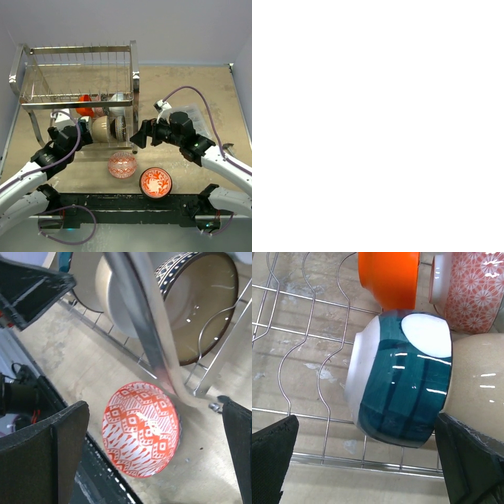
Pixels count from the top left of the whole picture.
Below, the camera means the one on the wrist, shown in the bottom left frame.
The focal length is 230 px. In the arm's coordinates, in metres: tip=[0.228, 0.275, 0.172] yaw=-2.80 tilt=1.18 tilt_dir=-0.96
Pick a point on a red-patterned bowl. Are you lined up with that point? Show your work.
Red-patterned bowl: pixel (141, 436)
Going straight down, the gripper lands at: (228, 415)
Offset right in the picture ≈ -0.124 m
Offset up in the picture ≈ -0.025 m
Picture right, in the arm's axes = (cos(yaw), sin(yaw)) = (cos(-2.80), sin(-2.80)) = (-0.942, -0.335)
Picture up, in the arm's axes = (-sin(yaw), cos(yaw)) = (0.335, -0.942)
Move = offset right × picture right + offset up × picture up = -0.124 × (-0.942, -0.335) + (-0.025) × (0.335, -0.942) = (0.108, 0.065) m
New position = tip + move = (0.228, 0.275) + (0.108, 0.065) = (0.336, 0.340) m
Distance to move = √(0.108² + 0.065²) = 0.126 m
Lined up (within 0.02 m)? 0.126 ≥ 0.02, so no
